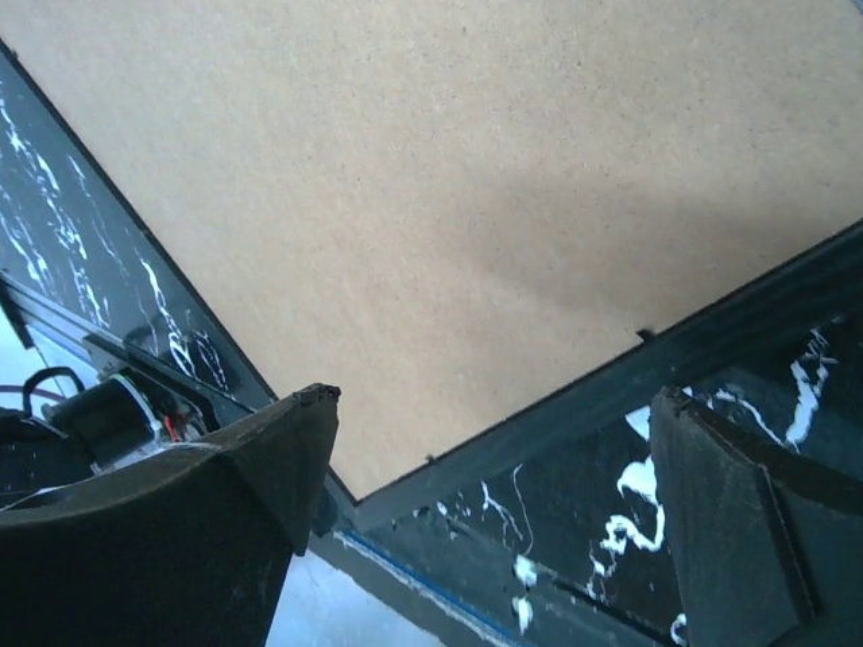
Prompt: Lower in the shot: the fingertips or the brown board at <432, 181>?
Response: The fingertips

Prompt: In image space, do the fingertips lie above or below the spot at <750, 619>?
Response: Above

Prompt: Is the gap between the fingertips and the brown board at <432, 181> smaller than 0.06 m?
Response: No

